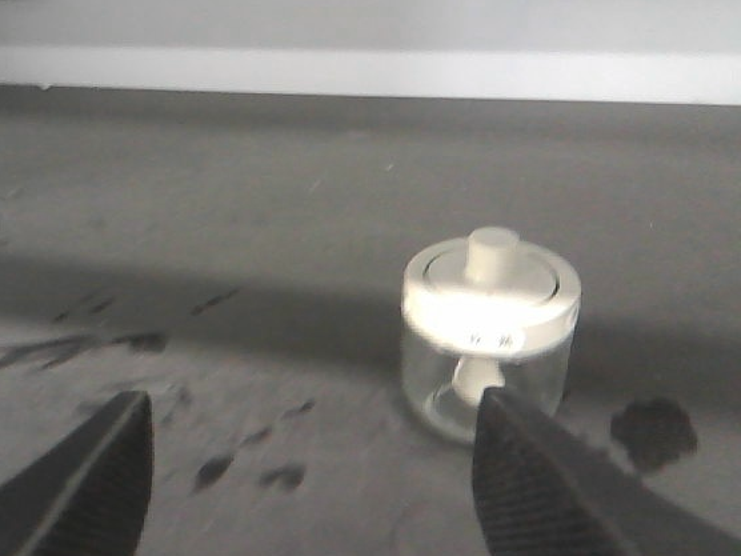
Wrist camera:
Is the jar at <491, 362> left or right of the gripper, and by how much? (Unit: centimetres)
8.1 to the right
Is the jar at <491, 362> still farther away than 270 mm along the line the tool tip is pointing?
no
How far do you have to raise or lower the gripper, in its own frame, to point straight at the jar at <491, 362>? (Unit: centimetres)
7.4 down
